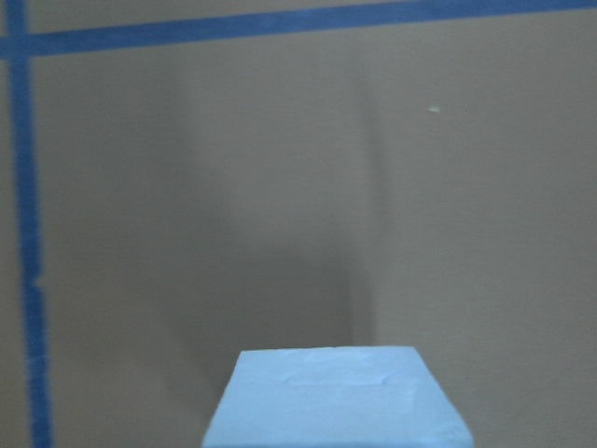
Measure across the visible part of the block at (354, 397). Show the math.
Physical size: about 6.1 cm
Edge pixels: (222, 397), (445, 397)
Size in the image = 445 - 222 = 223 px
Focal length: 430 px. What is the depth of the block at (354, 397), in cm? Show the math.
Depth = focal length * physical size / size in the image = 430 * 6.1 / 223 = 11.8 cm
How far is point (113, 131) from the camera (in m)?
0.190
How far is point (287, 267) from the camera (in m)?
0.194
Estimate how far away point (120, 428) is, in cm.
19.3
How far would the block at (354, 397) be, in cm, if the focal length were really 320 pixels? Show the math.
Depth = focal length * physical size / size in the image = 320 * 6.1 / 223 = 8.8 cm
